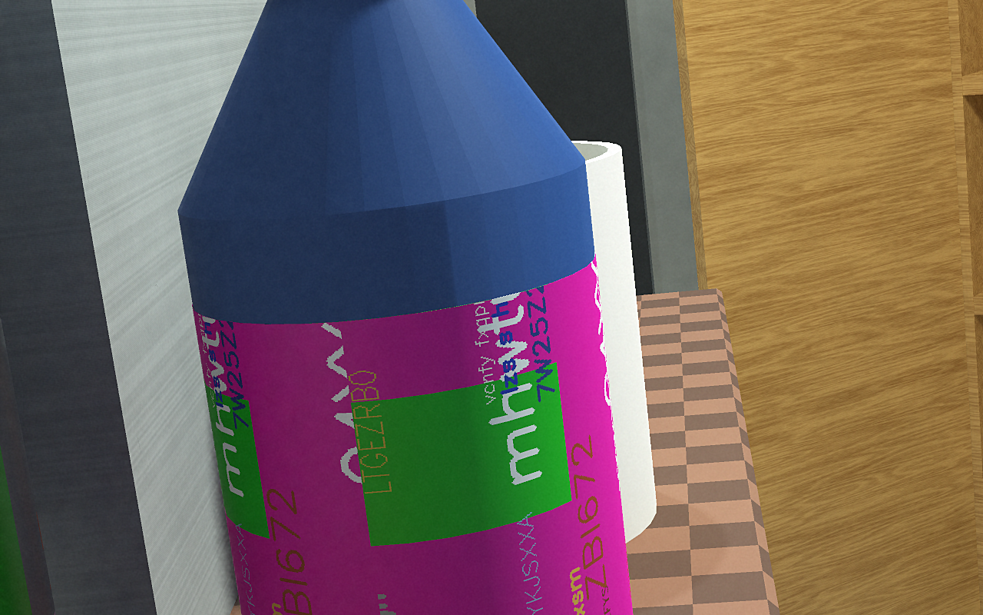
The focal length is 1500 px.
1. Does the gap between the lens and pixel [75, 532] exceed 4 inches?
yep
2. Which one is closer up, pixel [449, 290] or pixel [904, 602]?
pixel [449, 290]
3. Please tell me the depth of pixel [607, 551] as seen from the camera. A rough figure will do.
about 9 inches
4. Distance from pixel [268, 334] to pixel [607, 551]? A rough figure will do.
about 2 inches
